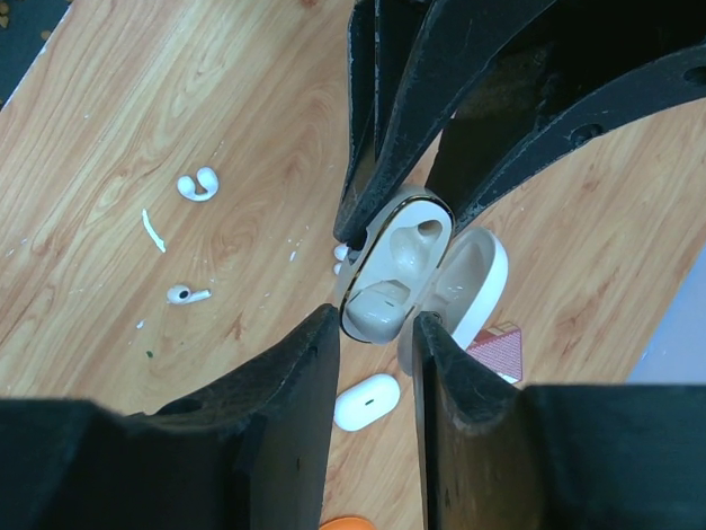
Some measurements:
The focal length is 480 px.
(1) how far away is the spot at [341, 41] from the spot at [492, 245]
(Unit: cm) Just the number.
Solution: 30
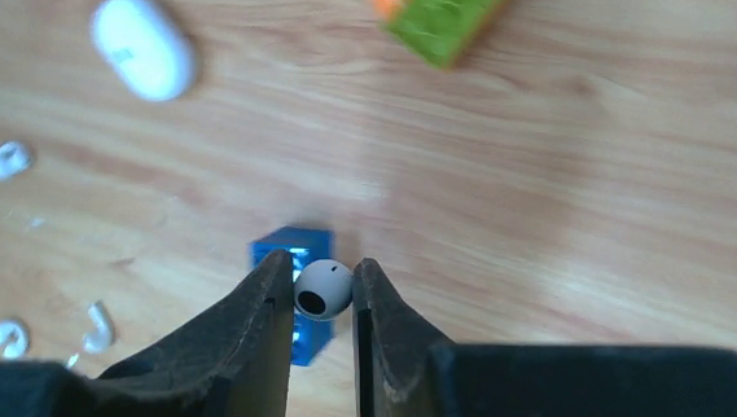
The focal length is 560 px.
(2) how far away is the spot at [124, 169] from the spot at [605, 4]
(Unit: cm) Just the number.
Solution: 29
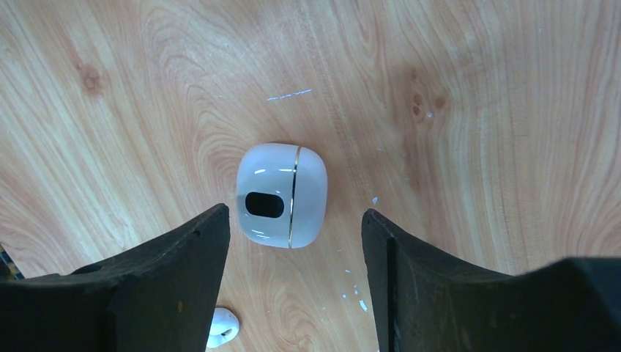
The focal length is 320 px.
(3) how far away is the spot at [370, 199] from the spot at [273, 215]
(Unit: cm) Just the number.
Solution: 7
